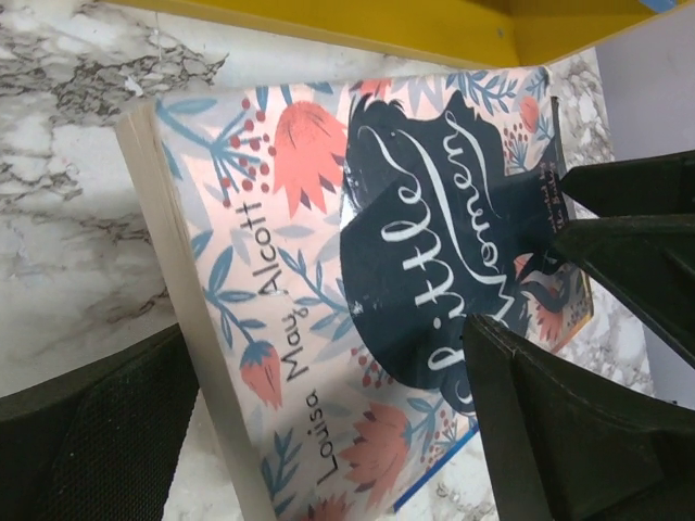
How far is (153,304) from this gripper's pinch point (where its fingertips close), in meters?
0.108

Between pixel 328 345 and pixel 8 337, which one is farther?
pixel 8 337

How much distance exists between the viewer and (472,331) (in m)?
0.127

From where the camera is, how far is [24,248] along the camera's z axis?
186mm

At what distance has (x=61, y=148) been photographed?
0.652ft

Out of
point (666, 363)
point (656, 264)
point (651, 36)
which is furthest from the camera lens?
point (666, 363)

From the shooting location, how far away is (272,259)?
11.3cm

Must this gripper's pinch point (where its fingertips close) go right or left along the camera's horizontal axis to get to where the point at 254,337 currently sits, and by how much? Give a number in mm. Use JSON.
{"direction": "left", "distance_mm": 17}

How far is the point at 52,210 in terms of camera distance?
19.4 centimetres

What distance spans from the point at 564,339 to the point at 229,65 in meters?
0.224

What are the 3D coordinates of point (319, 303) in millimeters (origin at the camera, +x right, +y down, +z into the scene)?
(-7, 11, 122)

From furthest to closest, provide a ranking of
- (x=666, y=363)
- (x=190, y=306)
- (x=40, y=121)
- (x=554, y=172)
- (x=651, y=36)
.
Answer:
(x=666, y=363) → (x=651, y=36) → (x=554, y=172) → (x=40, y=121) → (x=190, y=306)

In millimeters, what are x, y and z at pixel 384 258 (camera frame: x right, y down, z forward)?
(11, 0, 139)

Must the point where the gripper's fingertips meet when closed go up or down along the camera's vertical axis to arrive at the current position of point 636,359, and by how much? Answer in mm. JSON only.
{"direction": "down", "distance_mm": 115}

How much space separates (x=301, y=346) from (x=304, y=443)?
0.024 meters

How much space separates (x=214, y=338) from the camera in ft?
0.342

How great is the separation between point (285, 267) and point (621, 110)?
72.5 centimetres

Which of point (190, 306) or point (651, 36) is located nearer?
point (190, 306)

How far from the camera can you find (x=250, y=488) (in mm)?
117

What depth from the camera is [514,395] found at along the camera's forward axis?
0.082m

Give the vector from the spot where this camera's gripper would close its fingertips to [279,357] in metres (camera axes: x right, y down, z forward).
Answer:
(-0.012, 0.003, -0.036)

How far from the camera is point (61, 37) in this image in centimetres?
20.4

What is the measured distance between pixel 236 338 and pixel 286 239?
0.087 feet

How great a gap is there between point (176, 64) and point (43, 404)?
20.7 cm

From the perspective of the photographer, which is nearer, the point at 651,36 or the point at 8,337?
the point at 8,337

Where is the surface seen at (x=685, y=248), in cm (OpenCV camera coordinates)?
(11.8, -0.4, 16.0)

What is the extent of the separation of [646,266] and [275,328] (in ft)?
0.456
